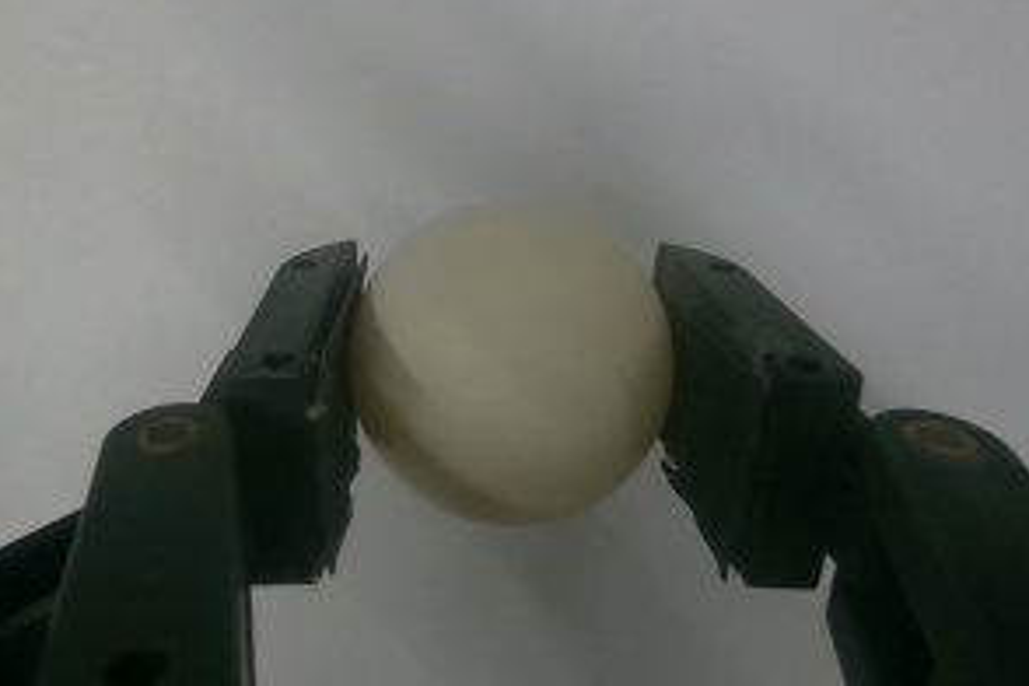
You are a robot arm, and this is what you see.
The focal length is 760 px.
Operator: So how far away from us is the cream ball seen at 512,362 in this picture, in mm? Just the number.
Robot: 83
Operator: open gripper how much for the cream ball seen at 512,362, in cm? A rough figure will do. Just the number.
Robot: 4
